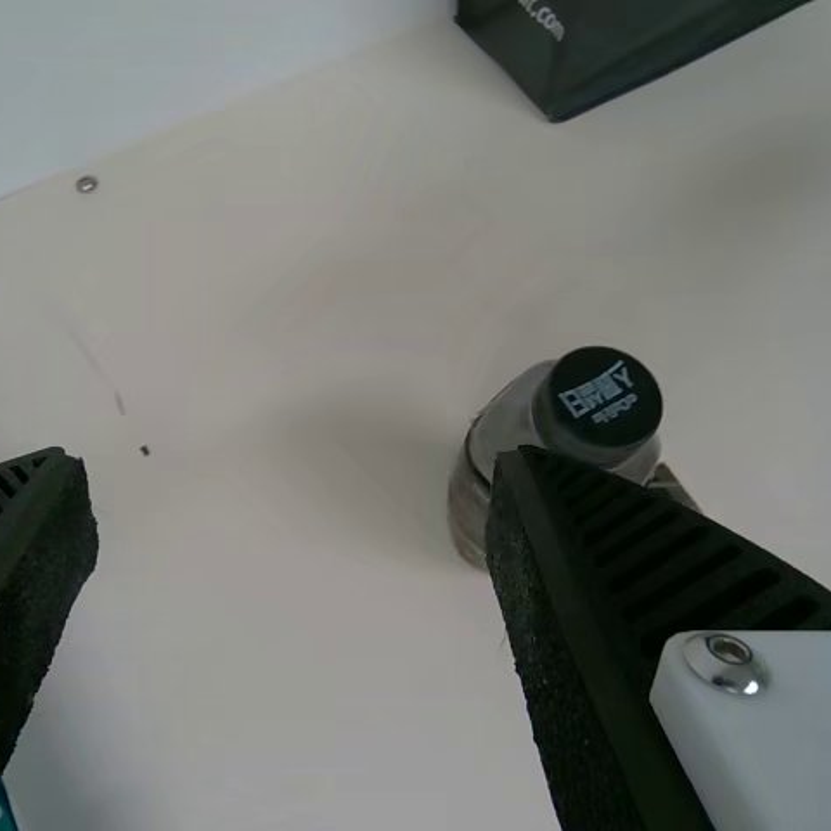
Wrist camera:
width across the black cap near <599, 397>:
1.6in
